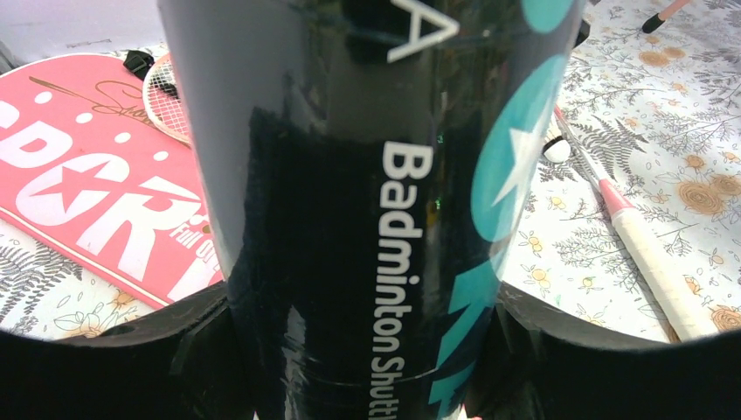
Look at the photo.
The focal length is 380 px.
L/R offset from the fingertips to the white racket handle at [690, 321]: 0.254 m right
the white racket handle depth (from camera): 0.294 m
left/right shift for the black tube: 0.002 m right
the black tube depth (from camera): 0.050 m
